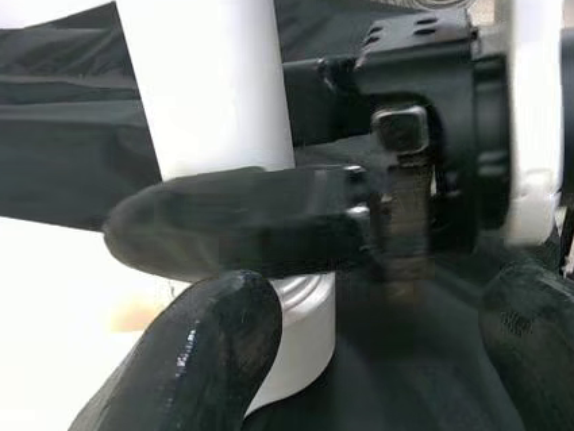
From where the camera stands, is point (235, 372) or point (287, 126) closer? Format: JSON -> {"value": "point (235, 372)"}
From where the camera stands, is point (274, 65) or point (423, 147) closer? Format: JSON -> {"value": "point (423, 147)"}
How far away does point (493, 93) sit from the point where this was shot, in centimetres? Format: JSON -> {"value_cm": 11.3}
I'd like to know the distance between point (423, 147) and point (287, 126). Give it in centimetres. Format: JSON -> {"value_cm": 4.4}
